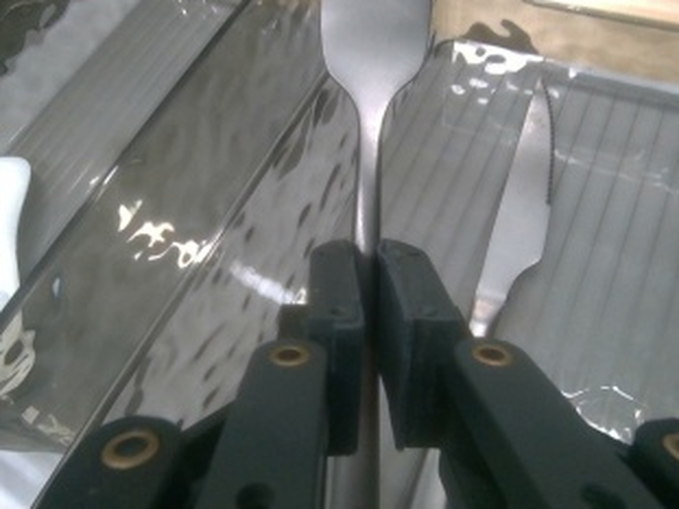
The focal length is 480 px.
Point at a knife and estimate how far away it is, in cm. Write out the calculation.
Pixel: (520, 223)
Opposite edges: (500, 206), (549, 219)
Size in pixels = √((549 − 500)² + (219 − 206)²) = 51 px
Actual size ≈ 2.0 cm
Distance = focal length × actual size / size in pixels = 480 × 2.0 / 51 = 18.8 cm
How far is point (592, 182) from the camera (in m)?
0.203
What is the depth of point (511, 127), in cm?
22.1
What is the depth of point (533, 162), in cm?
21.0
